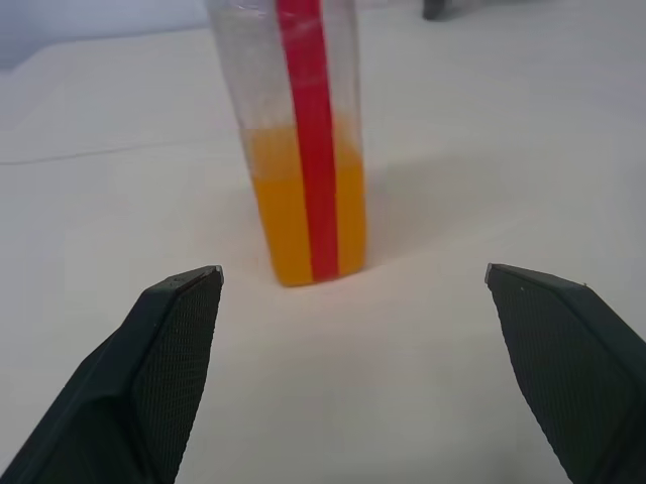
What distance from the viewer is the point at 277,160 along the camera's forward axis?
14.8 centimetres

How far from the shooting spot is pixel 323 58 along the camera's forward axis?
12.8cm

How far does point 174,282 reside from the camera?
0.084 metres

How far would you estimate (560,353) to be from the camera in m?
0.072

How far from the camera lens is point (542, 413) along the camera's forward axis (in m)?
0.078

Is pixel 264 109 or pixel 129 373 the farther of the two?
pixel 264 109

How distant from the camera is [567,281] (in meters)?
0.082

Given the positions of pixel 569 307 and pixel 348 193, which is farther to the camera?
pixel 348 193

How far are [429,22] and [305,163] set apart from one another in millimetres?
385

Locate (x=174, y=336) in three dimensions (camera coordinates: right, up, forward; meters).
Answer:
(-0.026, -0.016, 0.071)

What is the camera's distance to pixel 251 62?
13.1 cm

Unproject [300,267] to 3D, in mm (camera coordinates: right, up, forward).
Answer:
(-9, -10, 174)

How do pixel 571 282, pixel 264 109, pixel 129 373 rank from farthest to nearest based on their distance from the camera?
pixel 264 109 > pixel 571 282 > pixel 129 373

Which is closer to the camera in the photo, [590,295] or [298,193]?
[590,295]

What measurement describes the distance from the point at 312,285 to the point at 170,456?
4.57 inches

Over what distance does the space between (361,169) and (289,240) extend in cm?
4.1

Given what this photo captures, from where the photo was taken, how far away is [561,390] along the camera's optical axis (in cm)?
7.1

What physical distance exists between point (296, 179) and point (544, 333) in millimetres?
101

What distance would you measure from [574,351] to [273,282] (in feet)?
0.434

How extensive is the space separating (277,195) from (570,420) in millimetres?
117

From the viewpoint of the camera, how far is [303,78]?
132mm

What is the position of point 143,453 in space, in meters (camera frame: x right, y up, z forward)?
(-0.027, -0.032, 0.061)

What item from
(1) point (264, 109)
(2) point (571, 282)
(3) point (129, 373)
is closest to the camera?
(3) point (129, 373)
